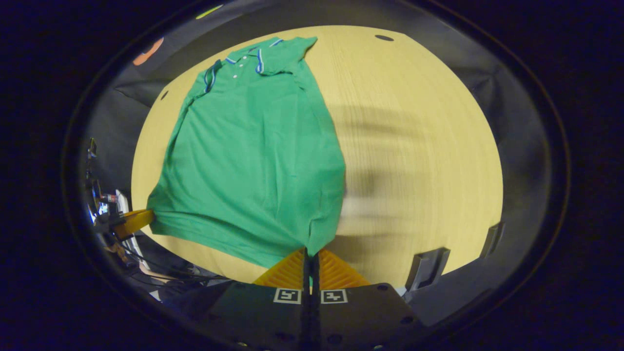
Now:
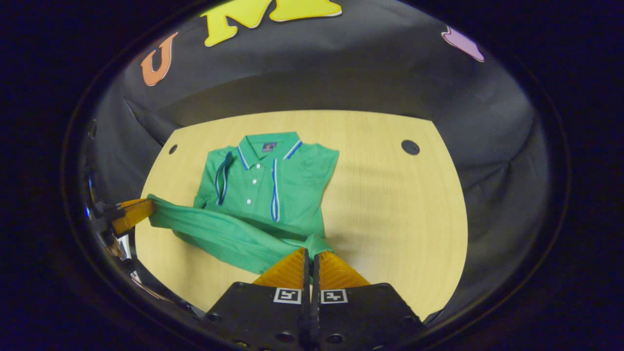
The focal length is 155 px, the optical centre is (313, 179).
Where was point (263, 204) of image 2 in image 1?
[250, 78]
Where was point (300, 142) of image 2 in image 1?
[282, 43]
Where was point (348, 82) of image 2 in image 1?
[316, 5]
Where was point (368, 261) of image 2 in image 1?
[374, 99]
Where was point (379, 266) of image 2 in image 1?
[391, 106]
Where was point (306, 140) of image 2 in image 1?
[288, 42]
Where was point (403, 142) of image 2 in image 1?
[380, 38]
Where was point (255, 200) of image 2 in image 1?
[242, 79]
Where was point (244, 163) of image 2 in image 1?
[231, 65]
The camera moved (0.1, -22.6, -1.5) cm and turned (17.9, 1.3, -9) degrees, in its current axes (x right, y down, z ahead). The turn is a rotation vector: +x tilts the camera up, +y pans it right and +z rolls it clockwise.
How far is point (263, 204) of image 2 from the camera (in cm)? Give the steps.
Same point in image 1: (250, 78)
Lens distortion: too large to triangulate
Depth by eye ≈ 30.7 cm
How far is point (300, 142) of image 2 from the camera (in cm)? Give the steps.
Same point in image 1: (282, 43)
Lens distortion: too large to triangulate
Depth by eye ≈ 37.9 cm
